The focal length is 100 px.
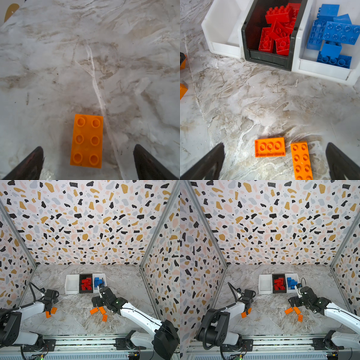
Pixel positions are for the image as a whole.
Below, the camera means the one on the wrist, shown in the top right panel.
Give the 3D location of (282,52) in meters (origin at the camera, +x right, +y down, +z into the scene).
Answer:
(0.028, -0.078, 0.229)

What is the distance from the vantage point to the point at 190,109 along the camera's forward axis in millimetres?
314

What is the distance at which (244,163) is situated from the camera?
0.233m

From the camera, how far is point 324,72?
0.195m

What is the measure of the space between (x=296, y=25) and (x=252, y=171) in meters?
0.292

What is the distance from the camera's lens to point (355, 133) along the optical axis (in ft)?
0.618

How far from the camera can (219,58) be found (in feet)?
1.089

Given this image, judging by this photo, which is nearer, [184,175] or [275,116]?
[184,175]

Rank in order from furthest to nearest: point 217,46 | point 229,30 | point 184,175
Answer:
point 229,30 > point 217,46 > point 184,175

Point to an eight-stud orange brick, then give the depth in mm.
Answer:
(301,161), 186 mm

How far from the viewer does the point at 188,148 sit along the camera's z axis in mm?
283

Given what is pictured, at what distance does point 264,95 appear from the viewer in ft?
0.848

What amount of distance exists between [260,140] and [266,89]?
11.0 cm

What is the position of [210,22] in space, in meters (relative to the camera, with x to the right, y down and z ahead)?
(-0.154, -0.165, 0.279)

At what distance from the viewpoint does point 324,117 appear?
21.0 centimetres

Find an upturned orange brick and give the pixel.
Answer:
(270, 147)

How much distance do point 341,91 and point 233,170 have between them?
28.8cm

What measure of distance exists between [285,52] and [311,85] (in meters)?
0.092
